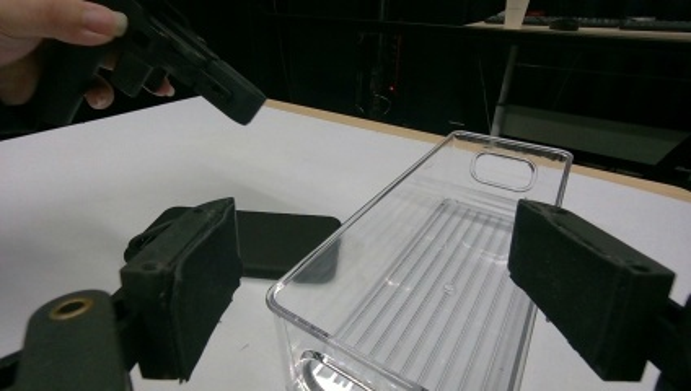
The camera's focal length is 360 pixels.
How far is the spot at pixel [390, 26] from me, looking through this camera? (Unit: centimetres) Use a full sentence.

The camera is separated from the spot at pixel [390, 26] by 115.6 centimetres.

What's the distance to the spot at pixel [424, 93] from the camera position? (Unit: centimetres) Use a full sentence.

The distance between the lens and the spot at pixel [424, 93] is 199.4 centimetres.

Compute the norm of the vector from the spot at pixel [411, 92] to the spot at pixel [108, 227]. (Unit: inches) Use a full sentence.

As the crow flies, the spot at pixel [411, 92] to the spot at pixel [108, 227] is 75.9 inches.

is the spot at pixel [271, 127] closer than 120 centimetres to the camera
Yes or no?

yes

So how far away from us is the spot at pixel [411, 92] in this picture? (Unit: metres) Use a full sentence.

The spot at pixel [411, 92] lies at roughly 2.041 metres from the camera.

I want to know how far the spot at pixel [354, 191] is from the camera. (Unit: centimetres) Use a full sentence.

The spot at pixel [354, 191] lies at roughly 37.9 centimetres from the camera.

